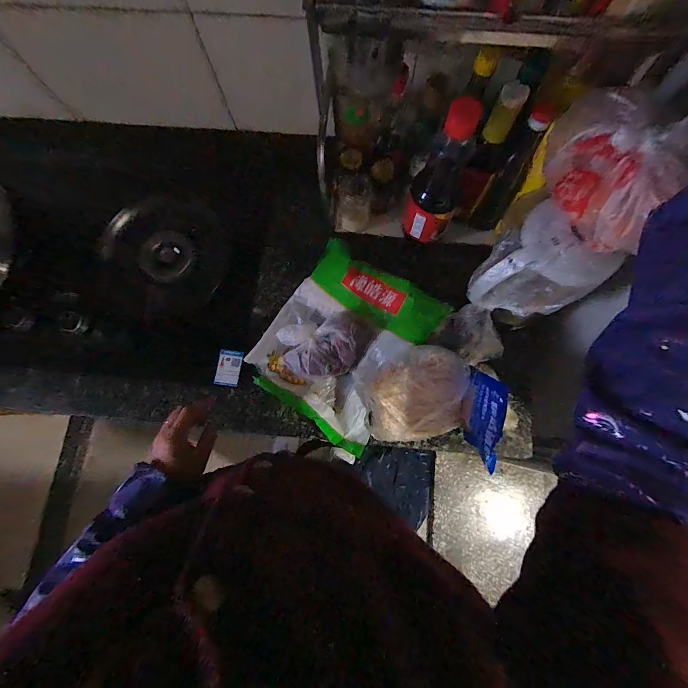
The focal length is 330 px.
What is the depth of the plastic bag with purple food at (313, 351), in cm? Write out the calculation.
Opposite edges: (283, 368), (353, 317)
True size ~ 15.4 cm
Size in the image = sqrt((353 - 283)**2 + (368 - 317)**2) = 87 px
Distance = focal length * true size / size in the image = 330 * 15.4 / 87 = 58.4 cm
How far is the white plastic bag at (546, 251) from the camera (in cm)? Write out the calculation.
Opposite edges: (554, 202), (475, 306)
True size ~ 18.8 cm
Size in the image = sqrt((554 - 475)**2 + (306 - 202)**2) = 131 px
Distance = focal length * true size / size in the image = 330 * 18.8 / 131 = 47.4 cm
